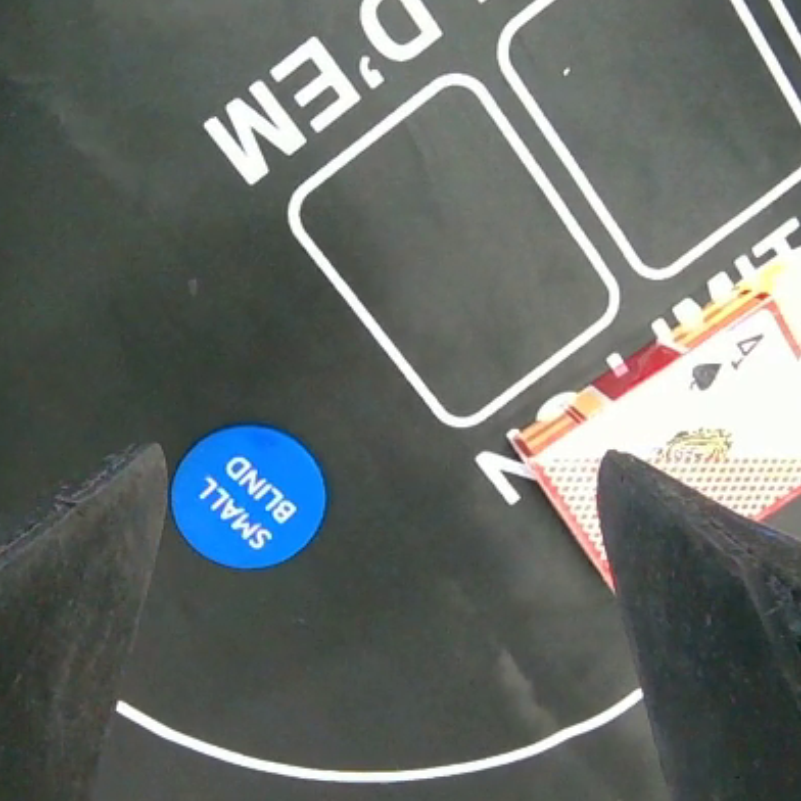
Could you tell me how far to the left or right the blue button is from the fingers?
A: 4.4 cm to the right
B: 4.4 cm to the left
B
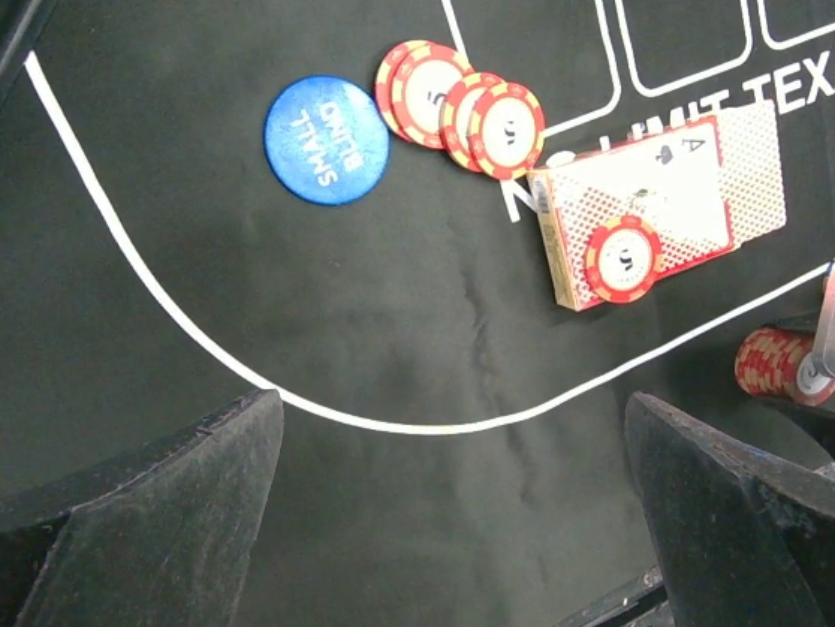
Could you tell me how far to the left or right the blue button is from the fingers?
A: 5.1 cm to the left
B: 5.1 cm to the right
A
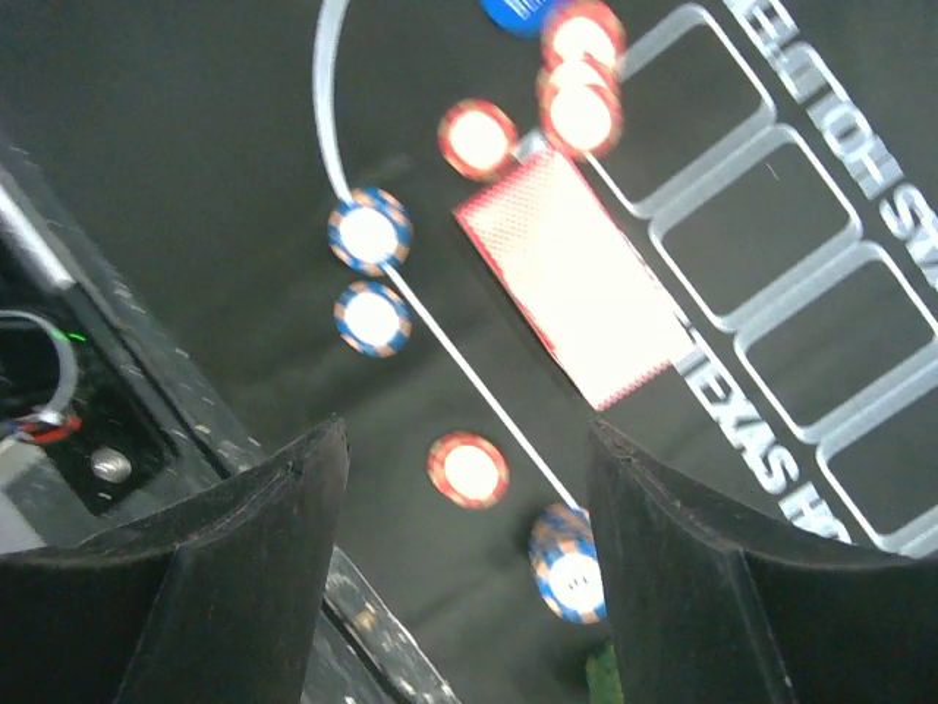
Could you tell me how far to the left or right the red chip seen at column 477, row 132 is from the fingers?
0.5 cm to the right
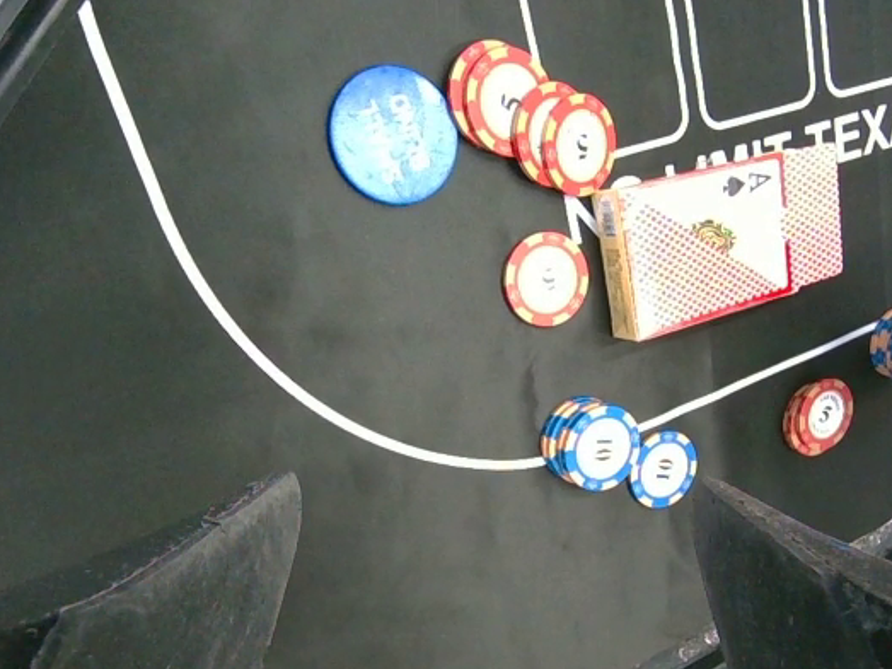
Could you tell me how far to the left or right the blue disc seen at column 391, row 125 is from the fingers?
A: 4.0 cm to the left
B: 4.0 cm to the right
A
